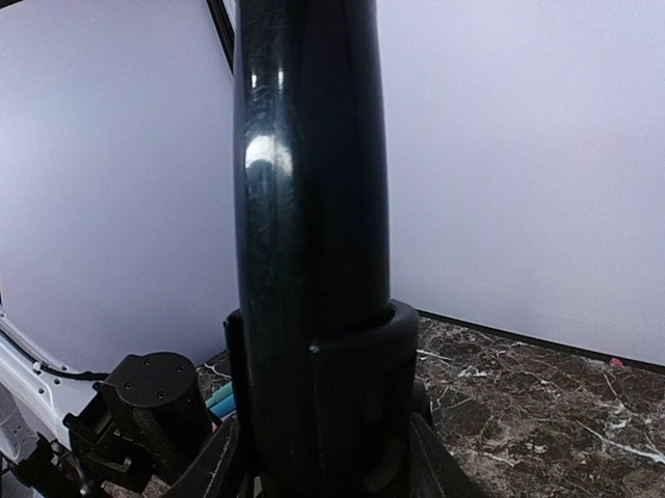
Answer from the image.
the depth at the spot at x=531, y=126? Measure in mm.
376 mm

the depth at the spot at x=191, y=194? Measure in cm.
75.9 cm

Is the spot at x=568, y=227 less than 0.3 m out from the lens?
no

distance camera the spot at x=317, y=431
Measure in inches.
2.5 in

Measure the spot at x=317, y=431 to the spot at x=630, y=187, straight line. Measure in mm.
447 mm

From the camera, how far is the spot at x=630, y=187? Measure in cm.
30.4 cm

